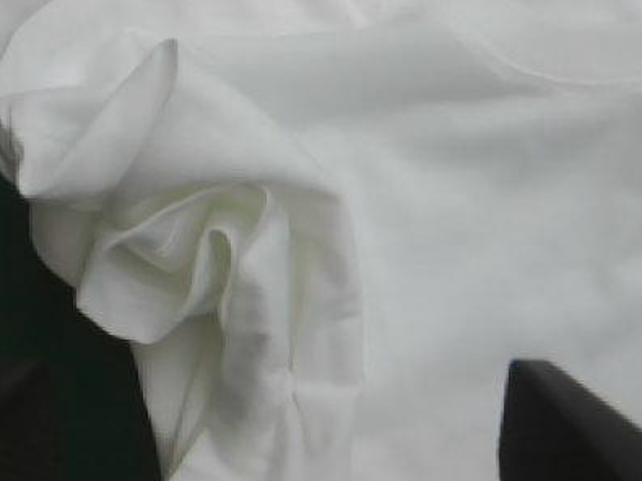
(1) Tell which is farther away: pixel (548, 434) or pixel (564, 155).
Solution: That's pixel (564, 155).
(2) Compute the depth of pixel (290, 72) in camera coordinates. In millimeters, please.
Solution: 269 mm from the camera.
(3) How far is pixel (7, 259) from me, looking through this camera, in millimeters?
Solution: Close to 250 mm.
